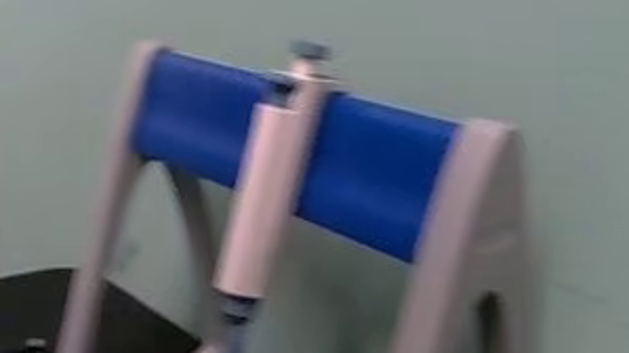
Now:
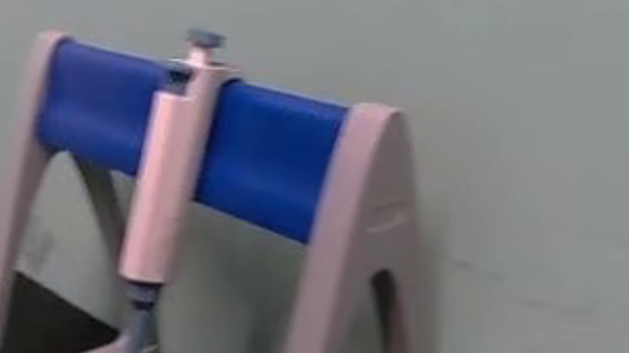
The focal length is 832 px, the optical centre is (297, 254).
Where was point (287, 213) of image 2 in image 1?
[390, 230]
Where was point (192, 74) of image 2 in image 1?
[296, 86]
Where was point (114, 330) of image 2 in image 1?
[196, 340]
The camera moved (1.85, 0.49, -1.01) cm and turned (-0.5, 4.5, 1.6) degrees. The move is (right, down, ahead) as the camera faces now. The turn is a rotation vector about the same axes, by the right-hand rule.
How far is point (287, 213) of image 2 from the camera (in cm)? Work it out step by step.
In image 1: (390, 230)
Lens distortion: small
With the camera's turn undone = (390, 230) rotated by (0.5, -4.5, -1.6) degrees = (324, 221)
Shift in x = 324 - 287 = 37 px
Pixels from centre = 324 - 297 = 27 px
Depth = (focal length * move right - pixels from centre * move ahead) / shift = (832 * 1.85 - 27 * (-1.01)) / 37 = (1539.2 - (-27.27)) / 37 = 1566.47 / 37 = 42.3 cm
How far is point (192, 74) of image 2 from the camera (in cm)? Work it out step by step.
In image 1: (296, 86)
Lens distortion: small
With the camera's turn undone = (296, 86) rotated by (0.5, -4.5, -1.6) degrees = (226, 79)
Shift in x = 226 - 192 = 34 px
Pixels from centre = 226 - 297 = -71 px
Depth = (focal length * move right - pixels from centre * move ahead) / shift = (832 * 1.85 - (-71) * (-1.01)) / 34 = (1539.2 - 71.71) / 34 = 1467.49 / 34 = 43.2 cm
